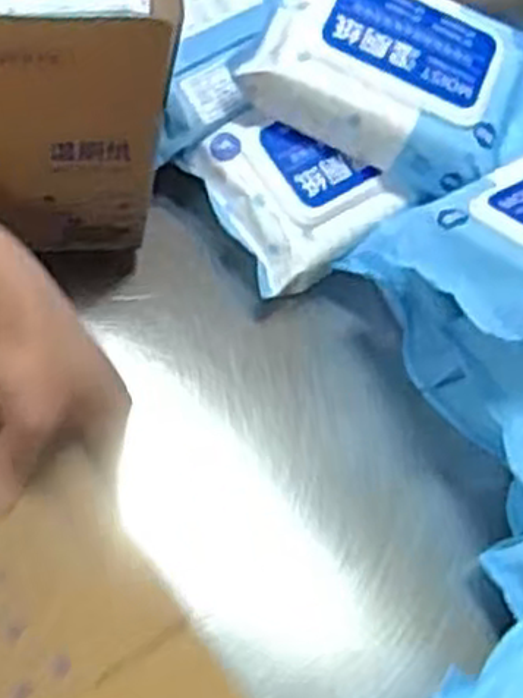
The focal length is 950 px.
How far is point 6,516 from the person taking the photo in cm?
43.1

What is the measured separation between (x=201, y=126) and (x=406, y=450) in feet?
0.749

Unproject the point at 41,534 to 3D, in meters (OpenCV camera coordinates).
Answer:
(-0.102, 0.085, 0.429)

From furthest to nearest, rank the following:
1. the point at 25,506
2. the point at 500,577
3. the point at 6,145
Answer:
1. the point at 500,577
2. the point at 6,145
3. the point at 25,506

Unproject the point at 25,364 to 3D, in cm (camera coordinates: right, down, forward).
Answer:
(-10.1, 0.6, 40.6)

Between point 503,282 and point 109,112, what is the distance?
0.212 metres

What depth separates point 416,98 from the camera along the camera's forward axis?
1.899ft

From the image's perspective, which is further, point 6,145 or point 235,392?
point 235,392

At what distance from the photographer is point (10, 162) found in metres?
0.497

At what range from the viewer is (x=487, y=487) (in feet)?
1.932

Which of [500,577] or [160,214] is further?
[160,214]

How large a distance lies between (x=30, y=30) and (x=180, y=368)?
25.1 cm

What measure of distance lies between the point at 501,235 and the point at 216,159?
0.170 metres

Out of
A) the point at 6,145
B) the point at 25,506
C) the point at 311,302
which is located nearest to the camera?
the point at 25,506

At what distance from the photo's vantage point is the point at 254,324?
0.622m

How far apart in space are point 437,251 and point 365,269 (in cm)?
5.5

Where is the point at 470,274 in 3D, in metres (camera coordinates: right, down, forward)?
(0.105, -0.035, 0.526)

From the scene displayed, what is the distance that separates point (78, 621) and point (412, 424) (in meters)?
0.268

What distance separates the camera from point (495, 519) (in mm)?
582

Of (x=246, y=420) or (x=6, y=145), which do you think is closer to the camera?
(x=6, y=145)

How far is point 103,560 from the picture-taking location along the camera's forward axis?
42.7 centimetres

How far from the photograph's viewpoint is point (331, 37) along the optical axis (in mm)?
580

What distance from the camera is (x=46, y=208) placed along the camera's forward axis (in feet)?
1.740
